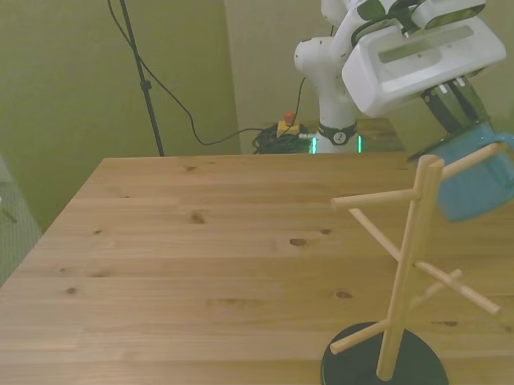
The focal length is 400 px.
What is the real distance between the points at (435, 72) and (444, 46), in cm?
4.1
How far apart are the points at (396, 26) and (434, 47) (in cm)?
4.7
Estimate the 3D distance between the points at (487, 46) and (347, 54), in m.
0.172
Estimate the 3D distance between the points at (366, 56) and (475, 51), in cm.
13.9
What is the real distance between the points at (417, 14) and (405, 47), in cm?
3.9
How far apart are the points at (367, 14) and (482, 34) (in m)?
0.152
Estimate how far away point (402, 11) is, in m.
0.426
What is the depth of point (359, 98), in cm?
41.2
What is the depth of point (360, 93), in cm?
40.8
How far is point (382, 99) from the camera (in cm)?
40.8
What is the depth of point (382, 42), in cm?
42.0
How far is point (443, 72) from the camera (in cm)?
42.6
